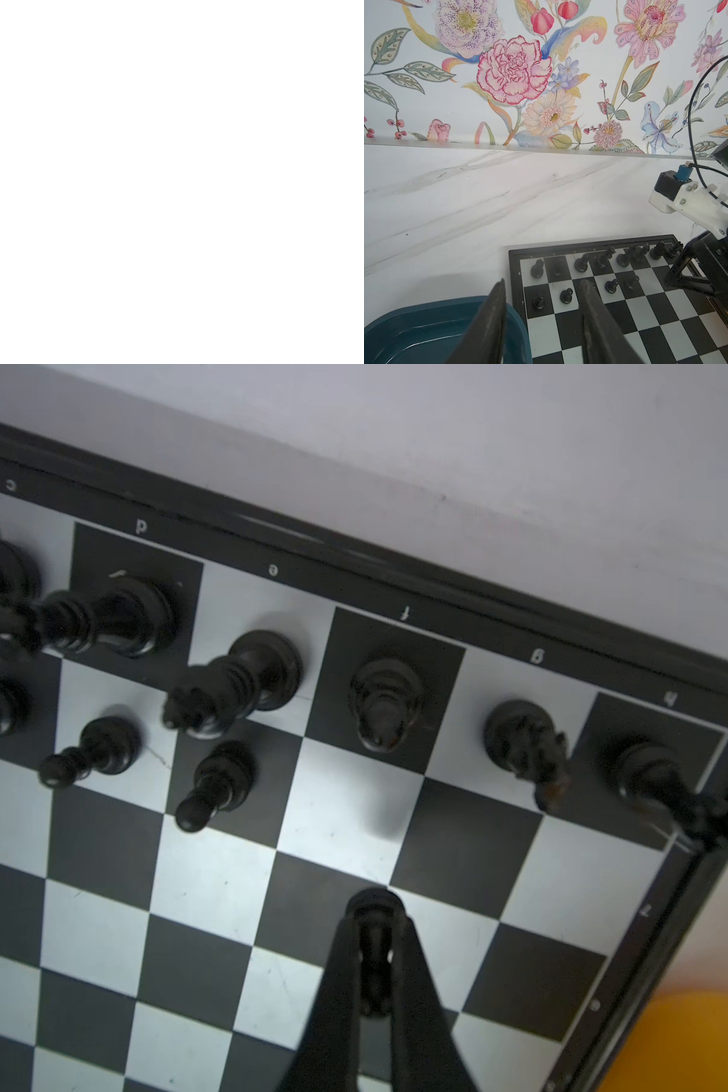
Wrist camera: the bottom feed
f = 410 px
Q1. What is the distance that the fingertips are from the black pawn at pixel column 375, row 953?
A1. 0.009 m.

